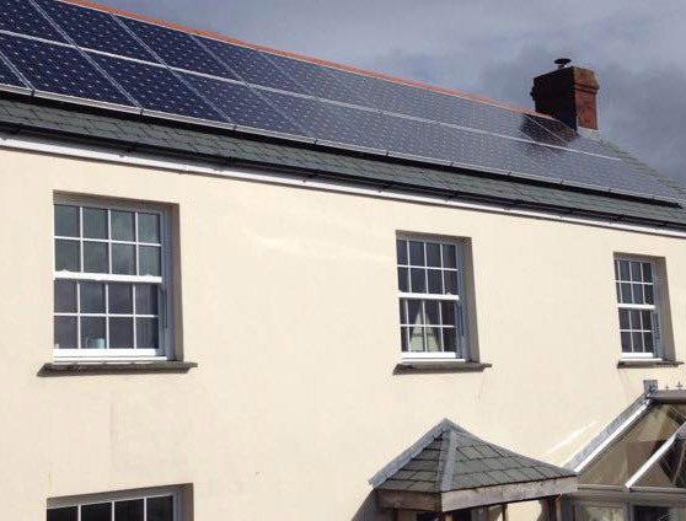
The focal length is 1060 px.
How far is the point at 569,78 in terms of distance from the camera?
2075cm

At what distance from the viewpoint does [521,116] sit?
63.6ft

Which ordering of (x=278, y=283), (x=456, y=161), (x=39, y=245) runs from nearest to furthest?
1. (x=39, y=245)
2. (x=278, y=283)
3. (x=456, y=161)

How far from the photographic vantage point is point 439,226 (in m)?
13.3

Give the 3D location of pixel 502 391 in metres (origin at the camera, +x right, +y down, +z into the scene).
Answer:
(2.06, 1.70, 13.79)

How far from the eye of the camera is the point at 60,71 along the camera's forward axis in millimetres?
10836

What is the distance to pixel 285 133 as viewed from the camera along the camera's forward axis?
40.1ft

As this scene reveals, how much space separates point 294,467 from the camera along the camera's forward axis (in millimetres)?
11223

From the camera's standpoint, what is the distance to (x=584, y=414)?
48.9ft

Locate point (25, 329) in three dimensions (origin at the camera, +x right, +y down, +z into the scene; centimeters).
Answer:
(-284, 62, 942)

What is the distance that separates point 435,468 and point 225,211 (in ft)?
12.1

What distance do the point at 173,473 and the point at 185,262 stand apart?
2091 millimetres

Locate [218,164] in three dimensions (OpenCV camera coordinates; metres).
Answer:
(-1.32, -1.02, 11.13)

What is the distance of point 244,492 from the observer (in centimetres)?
1075

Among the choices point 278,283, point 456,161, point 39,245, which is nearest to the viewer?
point 39,245

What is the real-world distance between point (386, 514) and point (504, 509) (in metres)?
1.88

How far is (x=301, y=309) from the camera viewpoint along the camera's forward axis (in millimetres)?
11680

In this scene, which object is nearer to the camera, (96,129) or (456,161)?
(96,129)

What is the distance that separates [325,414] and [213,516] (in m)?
1.82

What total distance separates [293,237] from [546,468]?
4227 mm

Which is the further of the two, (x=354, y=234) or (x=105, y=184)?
(x=354, y=234)

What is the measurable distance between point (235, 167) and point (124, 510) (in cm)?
371
